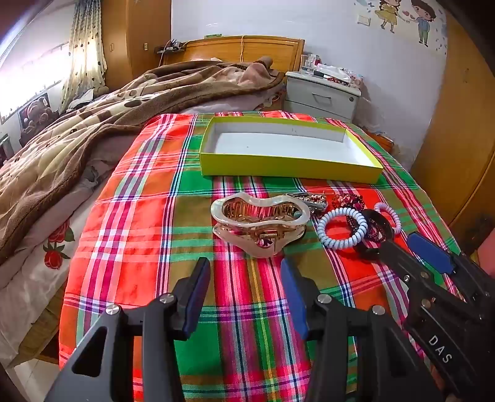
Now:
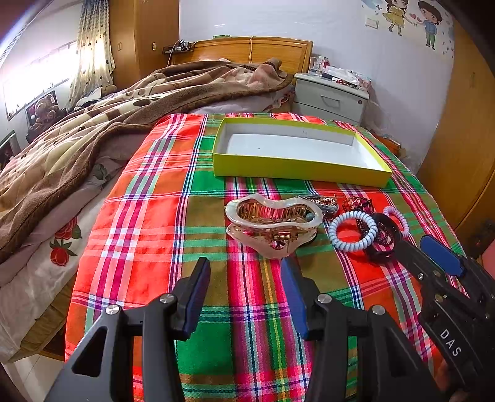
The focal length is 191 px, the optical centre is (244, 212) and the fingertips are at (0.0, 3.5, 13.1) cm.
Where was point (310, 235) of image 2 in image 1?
[297, 233]
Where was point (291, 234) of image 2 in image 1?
[277, 232]
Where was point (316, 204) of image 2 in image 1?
[304, 202]
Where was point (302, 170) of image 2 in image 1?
[291, 168]
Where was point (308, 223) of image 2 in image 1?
[295, 221]
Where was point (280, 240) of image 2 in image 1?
[267, 238]
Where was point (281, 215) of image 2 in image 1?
[269, 214]
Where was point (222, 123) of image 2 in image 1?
[211, 123]
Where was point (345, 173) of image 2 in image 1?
[335, 169]
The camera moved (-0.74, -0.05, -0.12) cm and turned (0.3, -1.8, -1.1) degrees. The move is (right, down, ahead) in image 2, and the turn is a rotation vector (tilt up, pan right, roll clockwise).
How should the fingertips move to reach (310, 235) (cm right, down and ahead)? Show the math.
In image 1: (297, 233)
Lens distortion: small
Without the rotation = (297, 233) rotated by (-0.3, 1.8, 1.1) degrees = (303, 235)
Shift in x = 303 - 310 = -7 px, too small to triangulate
Depth ≈ 17.6 cm
Right of the camera ≈ 6.3 cm
Down from the camera ≈ 2.2 cm
From the fingertips = (right, down, depth) - fingertips = (6.3, 2.2, 17.6) - (0.0, 3.5, 13.1) = (6.3, -1.3, 4.5) cm
Between the fingers? no
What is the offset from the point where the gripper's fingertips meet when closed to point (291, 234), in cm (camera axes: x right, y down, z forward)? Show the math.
In image 1: (277, 232)
Lens distortion: small
Without the rotation = (277, 232) rotated by (-0.3, 1.8, 1.1) degrees = (283, 234)
Shift in x = 283 - 291 = -8 px, too small to triangulate
Depth ≈ 16.3 cm
Right of the camera = (x - centre x) × depth / focal length = (291 - 244) × 16.3 / 191 = 4.0 cm
Down from the camera = (y - centre y) × depth / focal length = (234 - 212) × 16.3 / 191 = 1.9 cm
From the fingertips = (right, down, depth) - fingertips = (4.0, 1.9, 16.3) - (0.0, 3.5, 13.1) = (4.0, -1.6, 3.2) cm
Between the fingers? no
